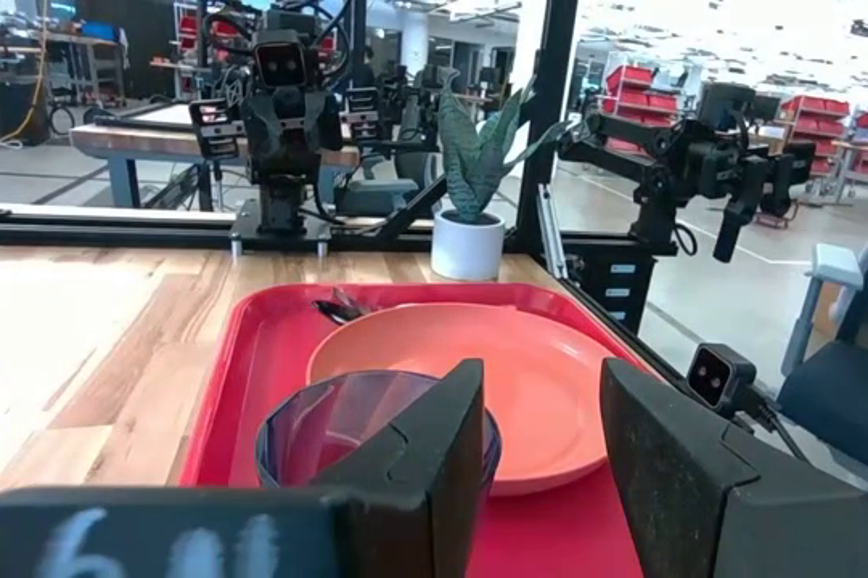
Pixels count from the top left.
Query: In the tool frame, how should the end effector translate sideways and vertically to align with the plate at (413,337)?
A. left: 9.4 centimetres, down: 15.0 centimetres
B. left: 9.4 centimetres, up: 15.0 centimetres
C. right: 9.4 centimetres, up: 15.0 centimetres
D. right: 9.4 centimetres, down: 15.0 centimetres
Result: A.
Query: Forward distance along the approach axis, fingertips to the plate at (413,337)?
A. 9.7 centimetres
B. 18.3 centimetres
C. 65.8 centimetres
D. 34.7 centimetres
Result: D.
